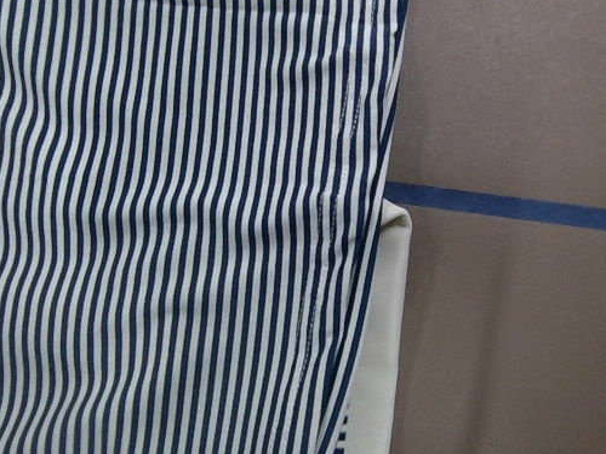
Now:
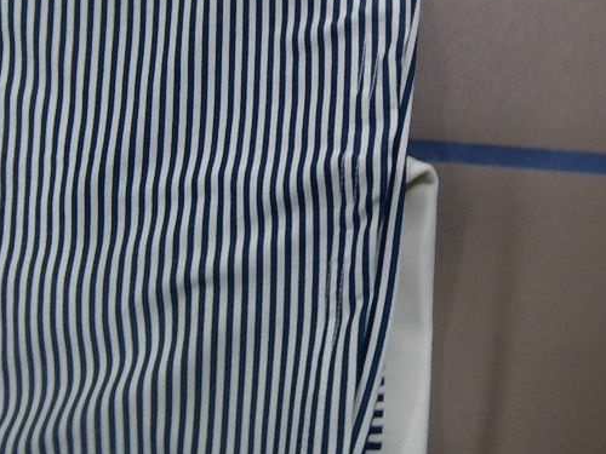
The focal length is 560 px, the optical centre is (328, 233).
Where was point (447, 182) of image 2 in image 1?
[420, 225]
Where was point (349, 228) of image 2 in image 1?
[324, 265]
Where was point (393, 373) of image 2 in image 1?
[356, 412]
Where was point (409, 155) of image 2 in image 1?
[385, 197]
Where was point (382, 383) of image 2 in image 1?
[345, 422]
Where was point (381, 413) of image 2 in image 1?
[341, 452]
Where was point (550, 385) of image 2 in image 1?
[508, 428]
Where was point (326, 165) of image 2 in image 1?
[305, 201]
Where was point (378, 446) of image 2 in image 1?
out of view
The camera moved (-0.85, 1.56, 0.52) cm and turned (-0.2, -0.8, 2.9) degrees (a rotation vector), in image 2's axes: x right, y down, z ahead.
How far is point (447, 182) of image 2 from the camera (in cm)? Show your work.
Match in image 1: (420, 225)
Lens distortion: small
Without the rotation = (420, 225) rotated by (0.2, 0.8, -2.9) degrees = (427, 218)
Parallax in y = 218 - 182 = 36 px
Pixels from centre = 218 - 233 = -15 px
Depth = (focal length * move down - pixels from centre * move ahead) / parallax = (560 * 1.56 - (-15) * 0.52) / 36 = (873.6 - (-7.8)) / 36 = 881.4 / 36 = 24.5 cm
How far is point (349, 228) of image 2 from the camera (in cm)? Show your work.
Match in image 1: (324, 265)
Lens distortion: small
Without the rotation = (324, 265) rotated by (0.2, 0.8, -2.9) degrees = (333, 263)
Parallax in y = 263 - 228 = 35 px
Pixels from centre = 263 - 233 = 30 px
Depth = (focal length * move down - pixels from centre * move ahead) / parallax = (560 * 1.56 - 30 * 0.52) / 35 = (873.6 - 15.6) / 35 = 858 / 35 = 24.5 cm
